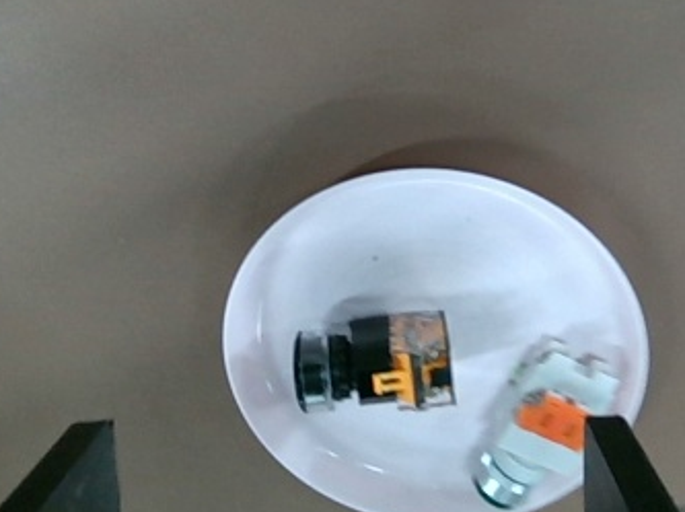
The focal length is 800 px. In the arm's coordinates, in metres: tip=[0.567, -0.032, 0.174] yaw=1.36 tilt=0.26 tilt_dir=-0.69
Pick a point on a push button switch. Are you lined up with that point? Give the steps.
Push button switch: at (552, 428)
Where the gripper would land: (421, 141)
Offset right in the picture ≈ 0.058 m
Offset up in the picture ≈ -0.119 m
Picture right, in the arm's axes = (cos(yaw), sin(yaw)) = (cos(1.36), sin(1.36)) = (0.209, 0.978)
Picture up, in the arm's axes = (-sin(yaw), cos(yaw)) = (-0.978, 0.209)
Move = offset right * picture right + offset up * picture up = 0.058 * (0.209, 0.978) + (-0.119) * (-0.978, 0.209) = (0.129, 0.032) m
Goal = tip + move = (0.567, -0.032) + (0.129, 0.032) = (0.696, 0.000) m
Distance to move = sqrt(0.129^2 + 0.032^2) = 0.133 m
Lined up (within 0.02 m)? 0.133 >= 0.02, so no
